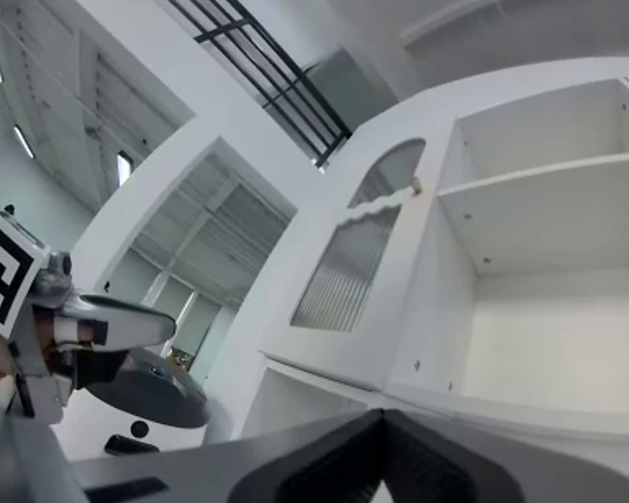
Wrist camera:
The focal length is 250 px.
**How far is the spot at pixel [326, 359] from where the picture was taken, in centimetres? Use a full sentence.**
From the lens, the spot at pixel [326, 359] is about 30.2 cm away.

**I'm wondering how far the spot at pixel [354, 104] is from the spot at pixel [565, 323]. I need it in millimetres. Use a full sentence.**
The distance separating the spot at pixel [565, 323] and the spot at pixel [354, 104] is roughly 4543 mm.

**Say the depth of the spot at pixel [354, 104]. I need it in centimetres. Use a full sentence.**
The spot at pixel [354, 104] sits 395.5 cm from the camera.

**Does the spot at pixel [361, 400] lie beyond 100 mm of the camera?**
Yep

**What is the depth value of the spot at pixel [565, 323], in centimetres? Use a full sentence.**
Measured from the camera, the spot at pixel [565, 323] is 26.3 cm away.

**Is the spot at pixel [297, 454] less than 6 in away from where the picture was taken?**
Yep

